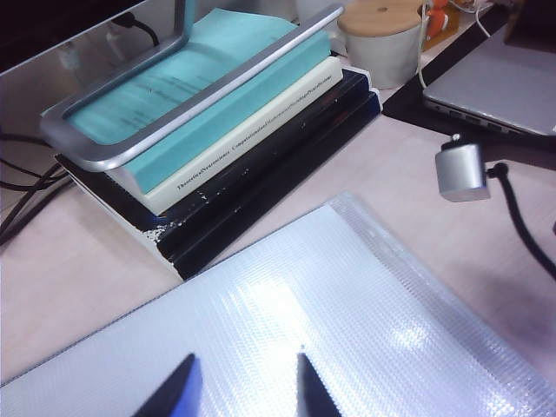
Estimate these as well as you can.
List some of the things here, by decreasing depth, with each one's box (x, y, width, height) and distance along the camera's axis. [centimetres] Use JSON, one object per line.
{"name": "black desk mat", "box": [383, 6, 173, 163], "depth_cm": 45.3}
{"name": "white jar wooden lid", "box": [338, 0, 84, 37], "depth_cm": 45.2}
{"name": "orange object", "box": [427, 0, 22, 40], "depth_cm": 44.5}
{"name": "black cable", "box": [0, 162, 61, 76], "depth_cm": 44.1}
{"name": "teal book", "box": [69, 9, 261, 185], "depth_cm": 43.8}
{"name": "black cable", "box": [0, 180, 72, 66], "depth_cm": 43.7}
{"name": "black cable", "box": [0, 180, 58, 12], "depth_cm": 43.4}
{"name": "black cable", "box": [112, 12, 48, 35], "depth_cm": 41.5}
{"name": "black cable", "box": [0, 133, 50, 15], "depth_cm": 41.0}
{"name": "silver laptop", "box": [423, 27, 133, 108], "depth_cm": 40.6}
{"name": "white book", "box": [106, 56, 236, 159], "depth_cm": 37.7}
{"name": "black book", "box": [57, 70, 324, 209], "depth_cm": 33.7}
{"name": "gray metal frame", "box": [41, 4, 302, 168], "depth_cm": 32.0}
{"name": "translucent plastic mat", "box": [1, 195, 555, 222], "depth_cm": 27.5}

